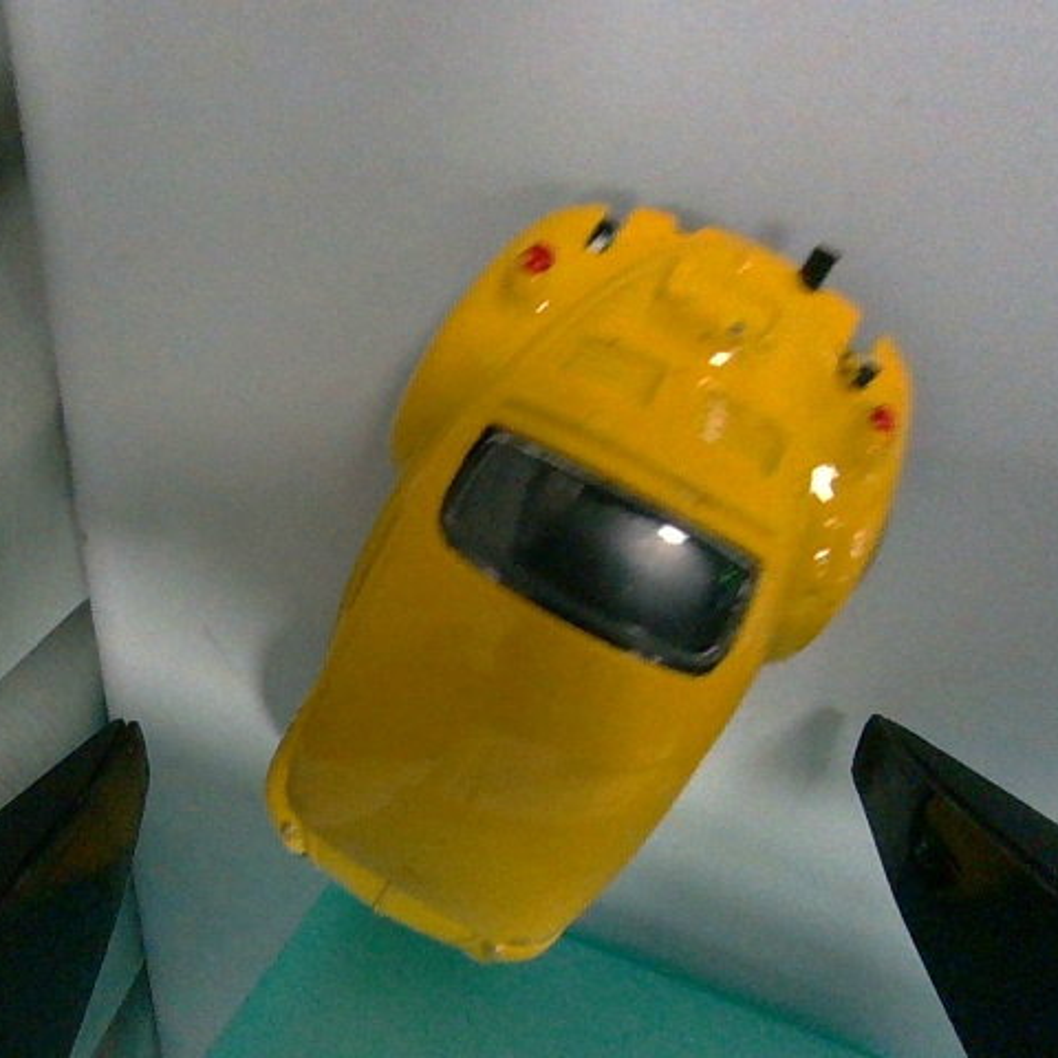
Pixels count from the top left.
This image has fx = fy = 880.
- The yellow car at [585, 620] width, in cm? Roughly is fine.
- 4 cm.
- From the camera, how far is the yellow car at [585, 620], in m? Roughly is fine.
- 0.07 m.
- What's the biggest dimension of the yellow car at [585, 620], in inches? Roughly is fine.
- 3 in.
